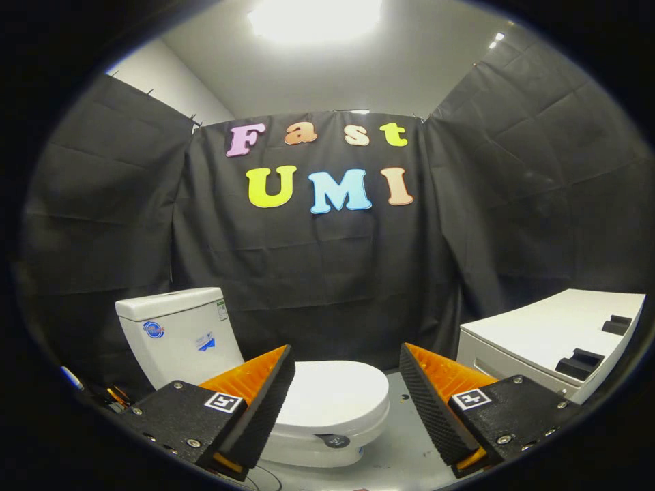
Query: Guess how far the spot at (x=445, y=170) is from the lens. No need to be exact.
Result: Looks like 44 inches.
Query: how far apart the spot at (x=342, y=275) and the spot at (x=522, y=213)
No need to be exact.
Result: approx 39 inches
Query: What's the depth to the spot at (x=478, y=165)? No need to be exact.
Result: 33 inches, roughly.
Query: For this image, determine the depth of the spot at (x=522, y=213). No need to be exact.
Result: 23 inches or so.
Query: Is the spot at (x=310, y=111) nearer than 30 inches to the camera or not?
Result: No.
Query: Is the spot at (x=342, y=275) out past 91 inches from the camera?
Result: No.
